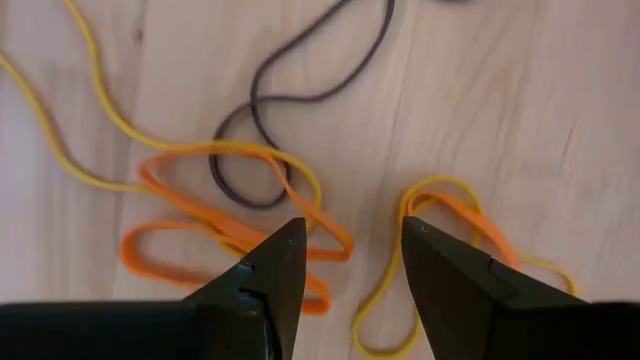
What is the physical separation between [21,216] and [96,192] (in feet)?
0.098

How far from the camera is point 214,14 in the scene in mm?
115

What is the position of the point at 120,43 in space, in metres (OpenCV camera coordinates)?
(-0.071, -0.049, 0.115)

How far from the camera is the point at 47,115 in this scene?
0.117 m

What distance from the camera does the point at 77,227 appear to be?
0.122 metres

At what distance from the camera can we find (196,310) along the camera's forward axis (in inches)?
1.38

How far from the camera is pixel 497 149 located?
0.124m

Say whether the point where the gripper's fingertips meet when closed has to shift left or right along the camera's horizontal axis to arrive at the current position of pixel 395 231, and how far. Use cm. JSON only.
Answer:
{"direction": "right", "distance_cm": 1.9}

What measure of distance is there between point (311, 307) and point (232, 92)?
0.087 meters

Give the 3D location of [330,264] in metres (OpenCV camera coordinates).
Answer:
(0.004, 0.032, 0.127)

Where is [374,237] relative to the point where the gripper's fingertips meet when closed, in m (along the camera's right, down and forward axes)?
(0.011, 0.003, 0.017)

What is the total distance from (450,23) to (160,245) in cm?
13.6

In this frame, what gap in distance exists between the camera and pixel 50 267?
0.123 meters

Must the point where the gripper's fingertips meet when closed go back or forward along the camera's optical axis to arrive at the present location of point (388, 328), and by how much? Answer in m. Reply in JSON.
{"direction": "forward", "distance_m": 0.021}

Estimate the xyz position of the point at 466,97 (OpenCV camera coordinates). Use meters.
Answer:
(0.055, -0.031, 0.121)

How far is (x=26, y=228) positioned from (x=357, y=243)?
12.6 cm

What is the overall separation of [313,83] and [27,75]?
103 millimetres

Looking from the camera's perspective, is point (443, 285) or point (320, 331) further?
point (320, 331)

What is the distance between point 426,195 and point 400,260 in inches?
1.07

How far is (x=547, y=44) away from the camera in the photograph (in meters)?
0.120

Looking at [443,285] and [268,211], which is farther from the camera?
[268,211]

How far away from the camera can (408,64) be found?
0.391ft

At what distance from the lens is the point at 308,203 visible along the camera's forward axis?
0.123 metres

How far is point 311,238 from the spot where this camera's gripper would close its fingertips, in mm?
21
